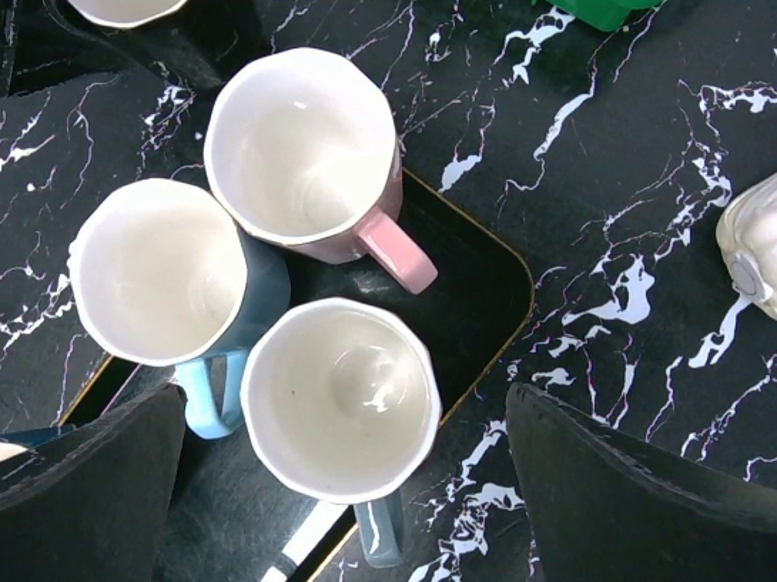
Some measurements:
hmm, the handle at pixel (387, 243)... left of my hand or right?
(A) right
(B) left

A

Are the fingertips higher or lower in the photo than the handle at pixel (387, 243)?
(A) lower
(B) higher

A

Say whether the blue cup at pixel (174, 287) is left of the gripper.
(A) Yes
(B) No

A

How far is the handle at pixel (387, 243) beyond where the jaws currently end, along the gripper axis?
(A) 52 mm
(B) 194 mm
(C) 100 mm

C

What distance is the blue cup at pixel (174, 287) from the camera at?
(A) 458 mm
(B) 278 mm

B

